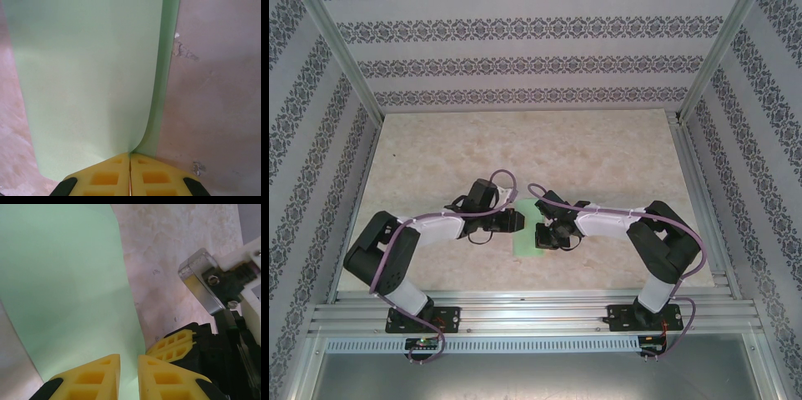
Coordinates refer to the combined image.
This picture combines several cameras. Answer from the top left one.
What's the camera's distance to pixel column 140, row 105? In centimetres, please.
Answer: roughly 7.6 cm
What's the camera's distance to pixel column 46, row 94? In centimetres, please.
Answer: roughly 10.0 cm
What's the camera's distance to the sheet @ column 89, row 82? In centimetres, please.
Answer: roughly 8.3 cm
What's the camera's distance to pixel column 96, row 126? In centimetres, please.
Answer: roughly 9.3 cm
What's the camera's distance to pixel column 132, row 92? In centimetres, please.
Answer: roughly 7.5 cm
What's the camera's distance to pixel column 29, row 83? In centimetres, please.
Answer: roughly 10.4 cm
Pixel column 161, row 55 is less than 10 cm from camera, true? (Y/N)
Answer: Y
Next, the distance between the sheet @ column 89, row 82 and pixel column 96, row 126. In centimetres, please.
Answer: roughly 2.6 cm
